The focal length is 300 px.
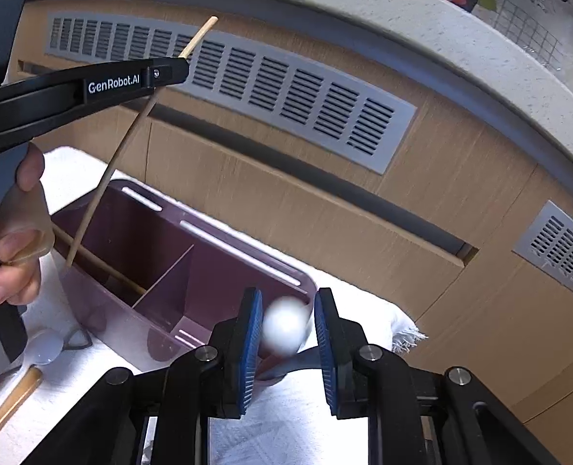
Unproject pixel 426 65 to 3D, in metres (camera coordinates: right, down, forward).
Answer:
(0.131, -0.155, 0.224)

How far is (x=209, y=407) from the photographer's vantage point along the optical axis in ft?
0.209

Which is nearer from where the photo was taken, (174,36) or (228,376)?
(228,376)

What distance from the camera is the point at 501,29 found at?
1.671 ft

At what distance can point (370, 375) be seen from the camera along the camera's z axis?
70 millimetres

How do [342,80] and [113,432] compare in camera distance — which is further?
[342,80]

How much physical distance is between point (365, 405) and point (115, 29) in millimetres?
456

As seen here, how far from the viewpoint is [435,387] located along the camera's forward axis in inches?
2.57

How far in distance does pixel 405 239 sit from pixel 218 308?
0.721 feet

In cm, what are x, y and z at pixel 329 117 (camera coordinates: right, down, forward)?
(4.3, -11.5, 28.0)

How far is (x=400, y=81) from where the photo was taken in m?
0.241

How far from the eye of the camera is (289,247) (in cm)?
37.9

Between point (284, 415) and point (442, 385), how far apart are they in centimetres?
20.0

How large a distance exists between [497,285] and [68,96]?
1.453 ft

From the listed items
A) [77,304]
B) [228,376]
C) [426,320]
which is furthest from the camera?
[426,320]

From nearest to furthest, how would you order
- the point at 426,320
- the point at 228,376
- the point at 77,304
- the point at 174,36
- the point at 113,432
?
1. the point at 113,432
2. the point at 228,376
3. the point at 77,304
4. the point at 174,36
5. the point at 426,320

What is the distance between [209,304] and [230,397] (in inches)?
7.08

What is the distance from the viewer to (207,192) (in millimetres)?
373

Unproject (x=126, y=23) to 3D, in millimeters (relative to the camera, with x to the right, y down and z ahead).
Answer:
(-209, -268, 273)

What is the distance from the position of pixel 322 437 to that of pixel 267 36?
379 mm

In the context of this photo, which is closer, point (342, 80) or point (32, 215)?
point (32, 215)

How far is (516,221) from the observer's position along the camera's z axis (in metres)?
0.268

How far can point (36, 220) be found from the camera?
0.328ft
